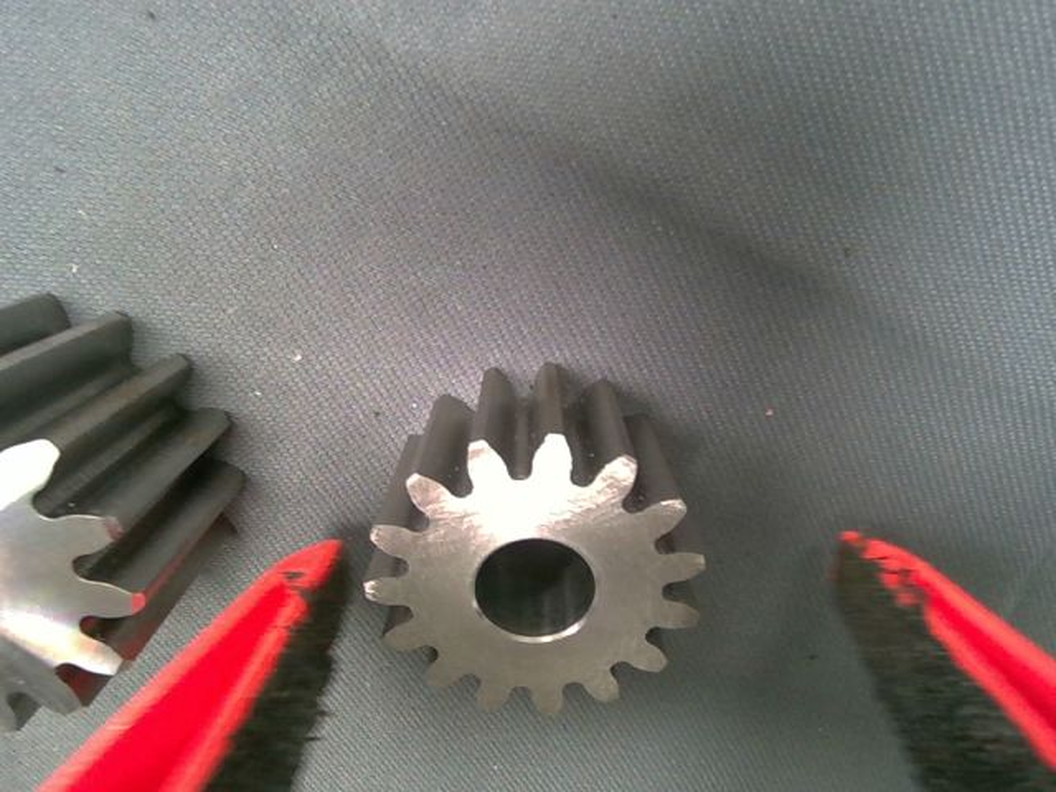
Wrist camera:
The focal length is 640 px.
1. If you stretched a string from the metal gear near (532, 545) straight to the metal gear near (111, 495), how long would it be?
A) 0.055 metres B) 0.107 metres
A) 0.055 metres
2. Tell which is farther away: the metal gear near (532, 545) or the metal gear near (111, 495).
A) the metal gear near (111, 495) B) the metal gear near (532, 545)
B) the metal gear near (532, 545)
